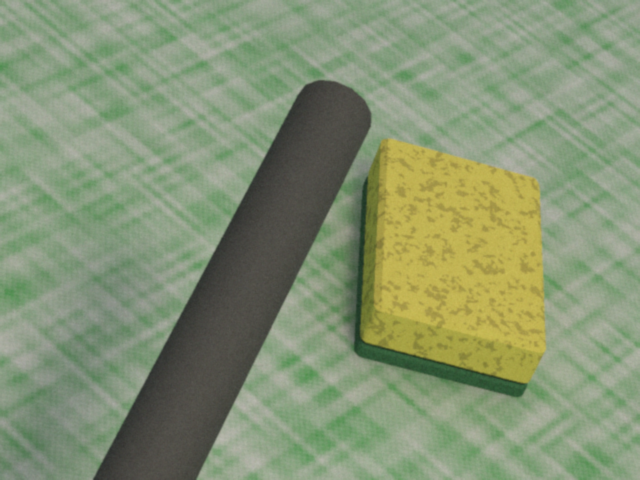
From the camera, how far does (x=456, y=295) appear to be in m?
0.78

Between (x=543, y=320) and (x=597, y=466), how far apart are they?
0.05 m

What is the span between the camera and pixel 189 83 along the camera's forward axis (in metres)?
0.86

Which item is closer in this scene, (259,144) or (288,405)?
(288,405)

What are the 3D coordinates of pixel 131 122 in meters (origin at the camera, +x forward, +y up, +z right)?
(0.832, 0.042, -0.067)

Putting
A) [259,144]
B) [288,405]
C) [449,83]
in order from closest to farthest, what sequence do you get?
1. [288,405]
2. [259,144]
3. [449,83]

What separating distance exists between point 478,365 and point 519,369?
0.01 m

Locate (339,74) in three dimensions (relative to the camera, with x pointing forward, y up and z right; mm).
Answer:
(891, 63, 7)

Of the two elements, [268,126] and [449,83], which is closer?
[268,126]

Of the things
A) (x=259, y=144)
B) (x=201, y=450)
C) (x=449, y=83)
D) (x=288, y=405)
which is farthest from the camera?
(x=449, y=83)

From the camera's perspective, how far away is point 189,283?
2.552ft

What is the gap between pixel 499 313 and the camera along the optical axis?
775mm

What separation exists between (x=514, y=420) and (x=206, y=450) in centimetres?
23.5

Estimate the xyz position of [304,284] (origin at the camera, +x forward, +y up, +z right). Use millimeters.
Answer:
(795, -15, -5)

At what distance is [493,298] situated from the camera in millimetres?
780

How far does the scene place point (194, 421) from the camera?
55.6cm

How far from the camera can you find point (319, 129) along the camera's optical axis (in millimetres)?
622

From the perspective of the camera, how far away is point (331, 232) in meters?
0.82

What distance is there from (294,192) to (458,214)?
8.24 inches

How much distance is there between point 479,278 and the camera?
0.79 metres

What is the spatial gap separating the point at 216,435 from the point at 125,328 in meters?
0.19

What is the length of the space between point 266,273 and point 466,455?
0.619 feet
